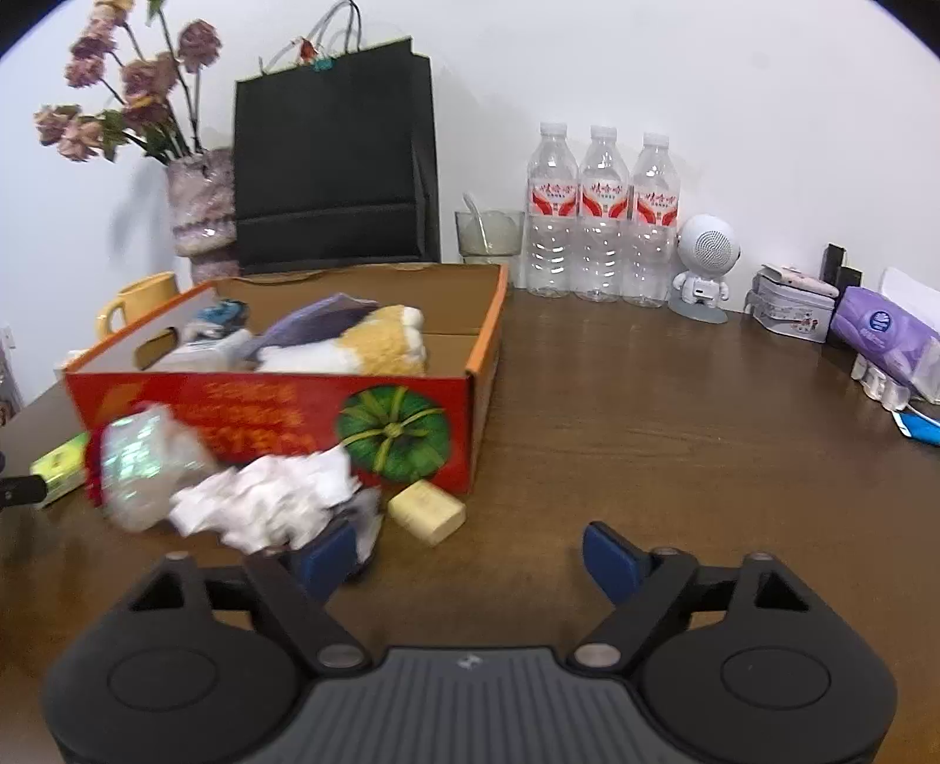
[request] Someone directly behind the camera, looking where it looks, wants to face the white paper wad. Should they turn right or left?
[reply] left
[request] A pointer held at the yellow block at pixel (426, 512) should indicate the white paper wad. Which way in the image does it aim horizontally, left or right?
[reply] left
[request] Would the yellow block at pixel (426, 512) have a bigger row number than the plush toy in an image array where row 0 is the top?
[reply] yes
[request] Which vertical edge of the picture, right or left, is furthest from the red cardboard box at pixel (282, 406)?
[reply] right
